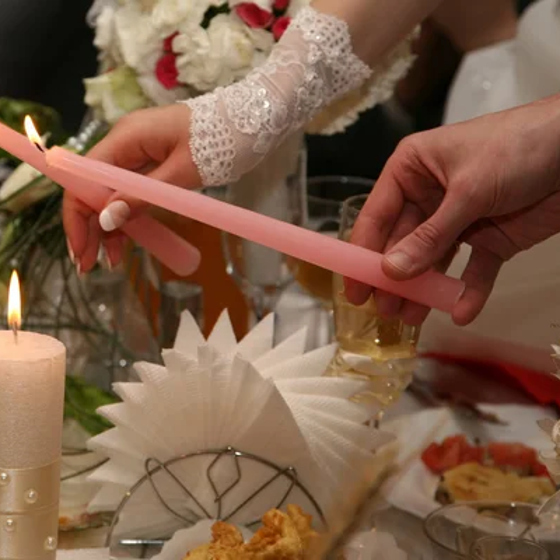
What's the depth to the champagne glass at pixel x=371, y=335 in centimeters? It's roughly 104.9 centimeters from the lens.
Tell me: the lace sleeve or the white pillar candle at pixel x=13, y=395, which is nearer the camera? That's the white pillar candle.
Which is at less depth: point x=279, y=206 or the pink taper candle at pixel x=265, y=230? The pink taper candle at pixel x=265, y=230, by the look of it.
ok so point x=111, y=277 and the metal napkin holder, which one is further away from the camera in this shot Point x=111, y=277 is further away.
How much distance separates the camera from point x=189, y=167 in centimeters? I'd estimate 111.8 centimeters.
Range to point x=140, y=310 in centimeters? Its depth is about 127.5 centimeters.
Distance of the metal napkin holder at pixel x=219, y=494 relative to the lace sleeve at pixel x=273, y=97 in centimeters? Around 29.9 centimeters.
